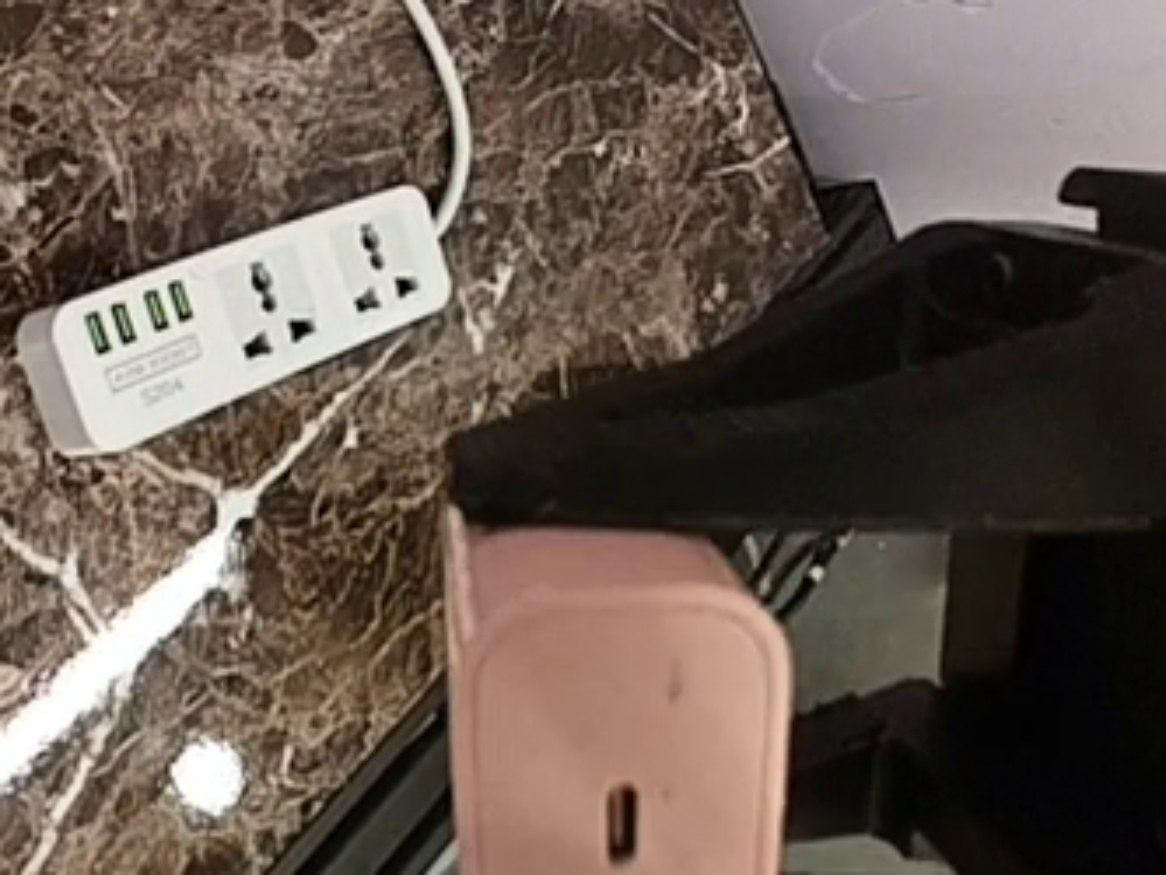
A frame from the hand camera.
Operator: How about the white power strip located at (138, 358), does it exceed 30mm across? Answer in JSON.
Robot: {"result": true}
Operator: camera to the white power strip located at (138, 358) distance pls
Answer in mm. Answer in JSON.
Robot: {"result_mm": 356}
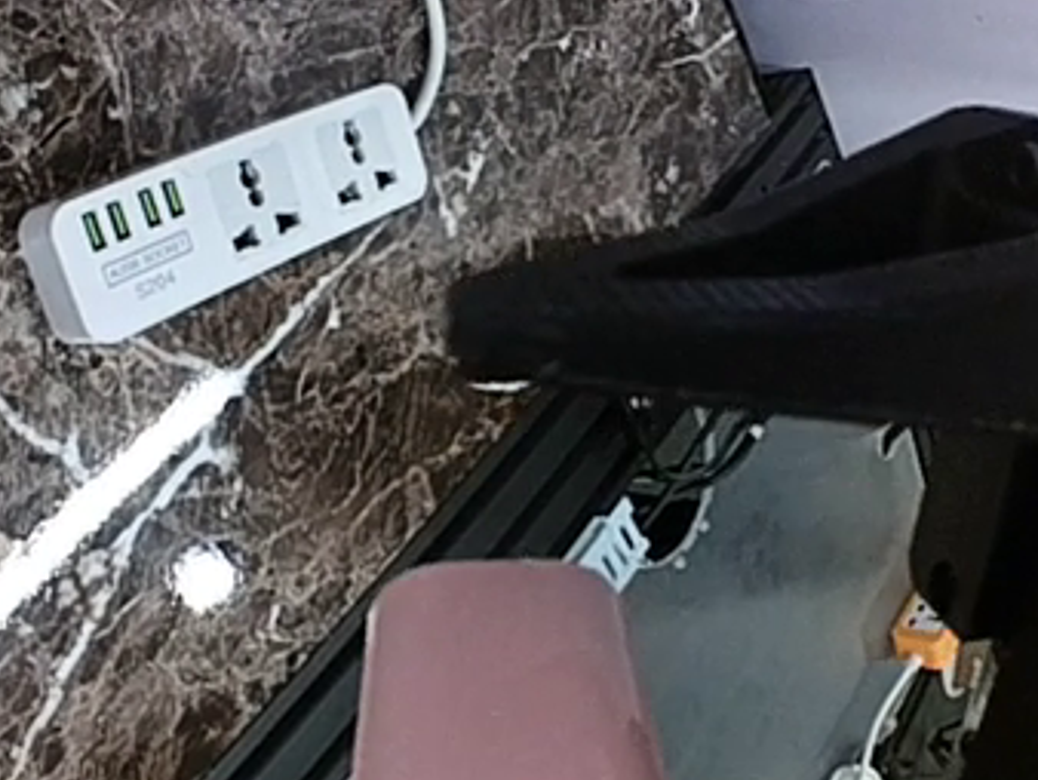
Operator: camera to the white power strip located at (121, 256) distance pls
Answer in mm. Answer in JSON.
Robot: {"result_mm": 327}
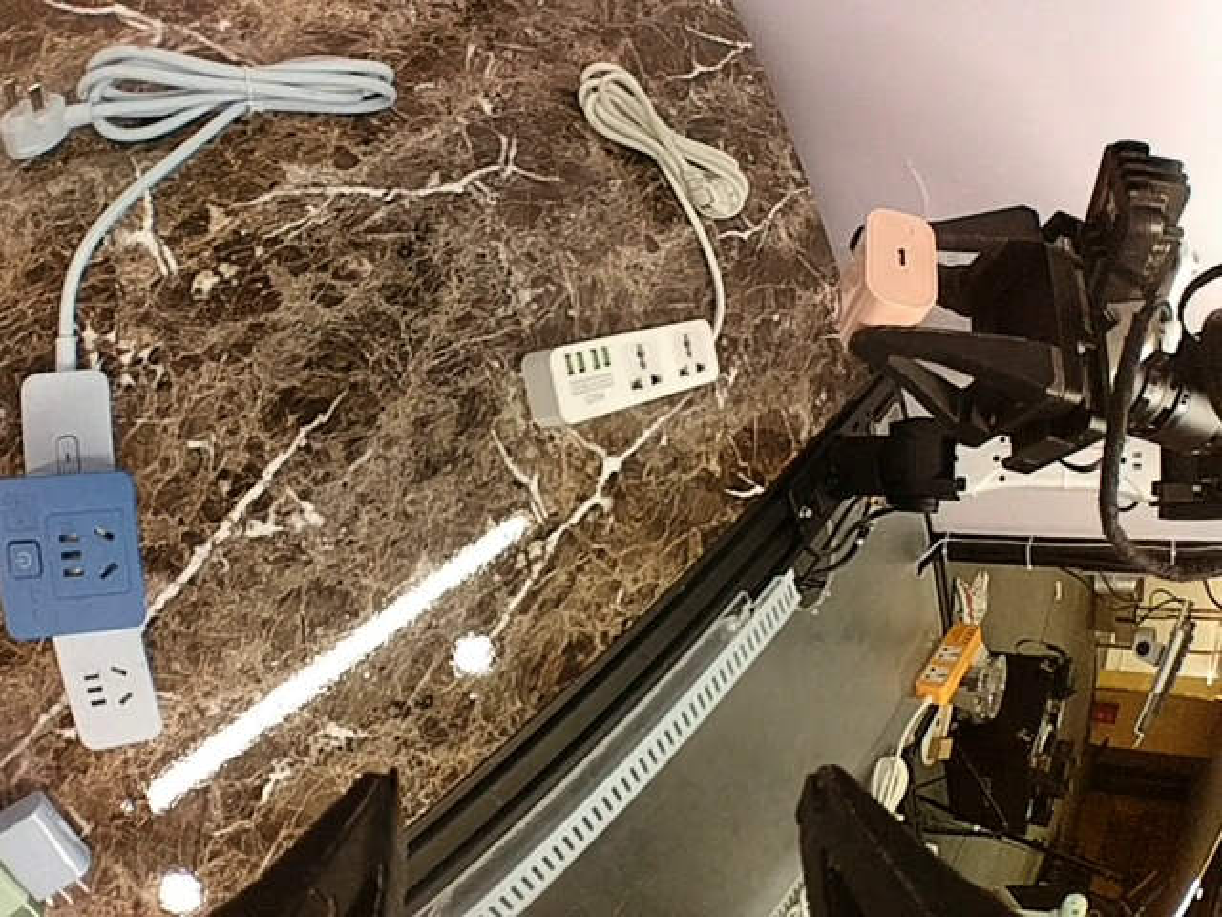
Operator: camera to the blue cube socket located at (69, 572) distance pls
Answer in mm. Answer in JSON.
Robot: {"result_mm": 183}
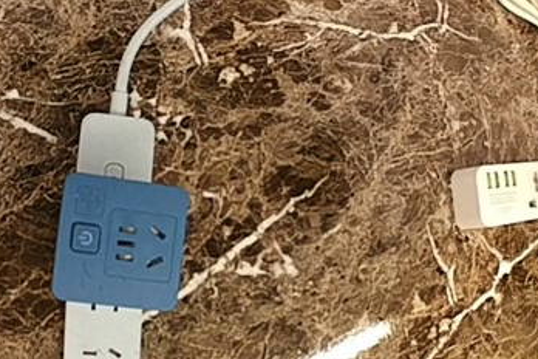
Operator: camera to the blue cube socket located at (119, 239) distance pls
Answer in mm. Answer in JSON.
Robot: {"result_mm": 240}
